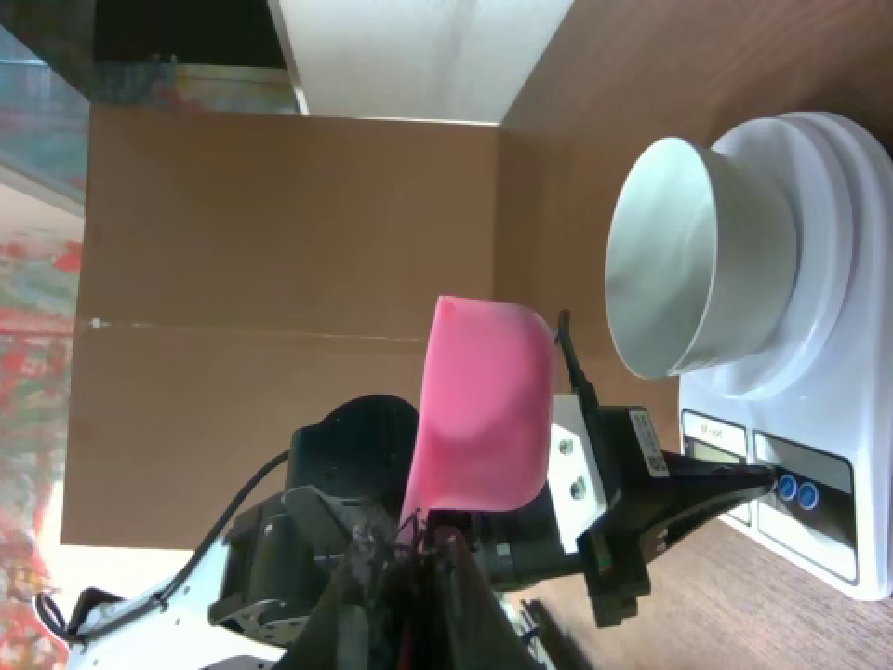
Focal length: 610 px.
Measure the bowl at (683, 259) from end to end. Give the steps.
Real span ~ 9.8 cm
Opposite edges: (701, 147), (701, 367)
Span in pixels = 367 - 147 = 220 px
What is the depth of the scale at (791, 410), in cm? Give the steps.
Real span ~ 21.3 cm
Opposite edges: (784, 555), (803, 115)
Span in pixels = sqrt((803 - 784)**2 + (555 - 115)**2) = 440 px
Distance = focal length * real span / span in pixels = 610 * 21.3 / 440 = 29.5 cm
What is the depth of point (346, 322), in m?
1.119
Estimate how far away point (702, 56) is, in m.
0.426
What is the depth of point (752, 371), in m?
0.296
